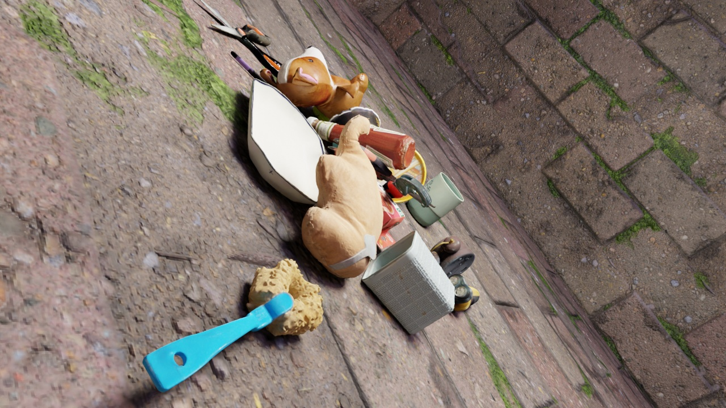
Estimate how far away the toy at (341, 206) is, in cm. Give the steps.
Edges: (365, 118), (332, 273)
True size across the view ~ 21.4 cm
Size in pixels = sqrt((365 - 332)**2 + (273 - 118)**2) = 158 px
Focal length ~ 520 px
Distance = focal length * true size / size in pixels = 520 * 21.4 / 158 = 70.4 cm
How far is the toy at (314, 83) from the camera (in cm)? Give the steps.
Edges: (260, 72), (368, 84)
True size across the view ~ 20.4 cm
Size in pixels = sqrt((368 - 260)**2 + (84 - 72)**2) = 109 px
Distance = focal length * true size / size in pixels = 520 * 20.4 / 109 = 97.3 cm
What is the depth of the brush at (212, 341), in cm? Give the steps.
Edges: (143, 360), (319, 286)
True size across the view ~ 16.1 cm
Size in pixels = sqrt((319 - 143)**2 + (360 - 286)**2) = 191 px
Distance = focal length * true size / size in pixels = 520 * 16.1 / 191 = 43.8 cm
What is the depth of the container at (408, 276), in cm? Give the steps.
Edges: (385, 249), (434, 322)
True size across the view ~ 12.8 cm
Size in pixels = sqrt((434 - 385)**2 + (322 - 249)**2) = 88 px
Distance = focal length * true size / size in pixels = 520 * 12.8 / 88 = 75.6 cm
